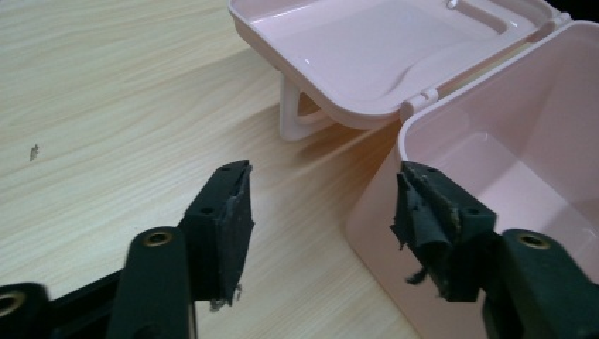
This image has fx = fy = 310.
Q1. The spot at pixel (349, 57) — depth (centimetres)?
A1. 22.0 centimetres, roughly.

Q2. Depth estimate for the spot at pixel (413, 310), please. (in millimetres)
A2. The camera is 210 millimetres from the spot at pixel (413, 310).

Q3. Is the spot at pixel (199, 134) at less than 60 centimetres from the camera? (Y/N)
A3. Y

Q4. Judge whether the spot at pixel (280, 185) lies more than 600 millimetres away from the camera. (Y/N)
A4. N

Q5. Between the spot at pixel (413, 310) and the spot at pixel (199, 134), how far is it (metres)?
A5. About 0.226 metres apart.

